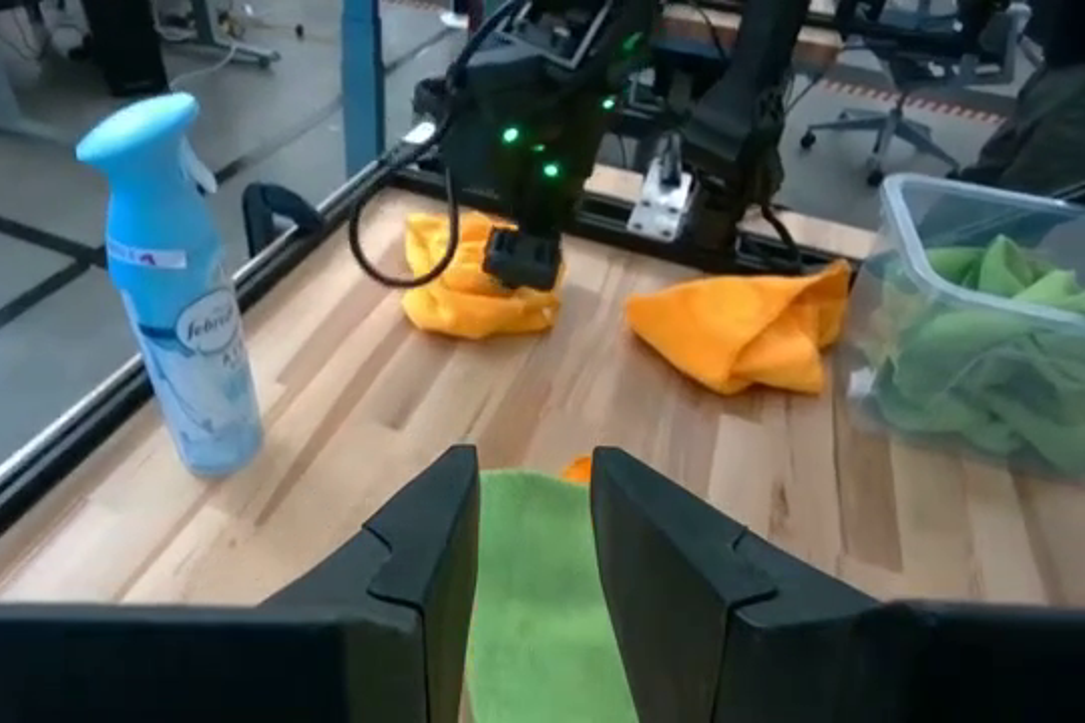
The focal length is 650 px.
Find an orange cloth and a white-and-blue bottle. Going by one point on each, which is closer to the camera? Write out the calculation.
Orange cloth: pixel (744, 330), depth ≈ 54.5 cm
White-and-blue bottle: pixel (167, 274), depth ≈ 33.2 cm
Compare the depths: 33.2 < 54.5
Closer: white-and-blue bottle
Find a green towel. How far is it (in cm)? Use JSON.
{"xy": [547, 673], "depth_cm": 31.8}
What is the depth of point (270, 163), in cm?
261.2
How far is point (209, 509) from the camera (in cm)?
42.7
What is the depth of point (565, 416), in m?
0.511
